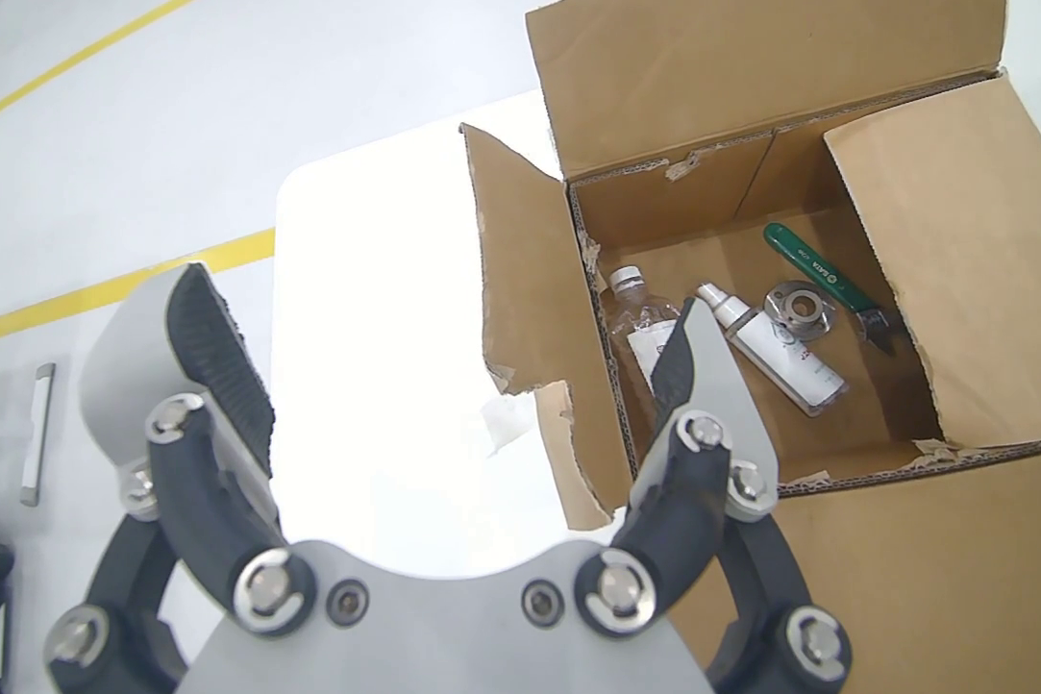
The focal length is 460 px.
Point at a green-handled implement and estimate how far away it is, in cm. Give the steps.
Position in the image: (879, 326)
Edges: (764, 235), (892, 335)
Size in pixels = √((892 - 764)² + (335 - 235)²) = 162 px
Physical size ≈ 13.6 cm
Depth = focal length · physical size / size in pixels = 460 · 13.6 / 162 = 38.6 cm
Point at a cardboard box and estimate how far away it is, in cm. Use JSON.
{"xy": [811, 75], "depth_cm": 30.0}
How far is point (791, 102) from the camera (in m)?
0.31
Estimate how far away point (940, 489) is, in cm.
22.4
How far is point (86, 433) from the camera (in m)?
1.46
